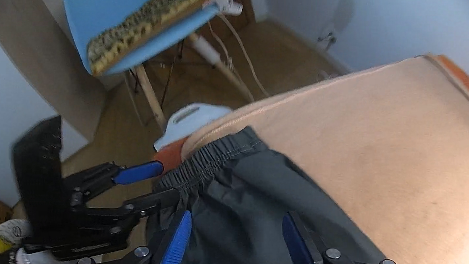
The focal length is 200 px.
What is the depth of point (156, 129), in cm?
90.2
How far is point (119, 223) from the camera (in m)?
0.15
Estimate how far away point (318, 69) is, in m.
0.74
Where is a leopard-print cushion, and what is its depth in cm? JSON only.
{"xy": [172, 5], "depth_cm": 35.9}
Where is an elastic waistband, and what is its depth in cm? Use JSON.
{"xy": [202, 165], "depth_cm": 19.1}
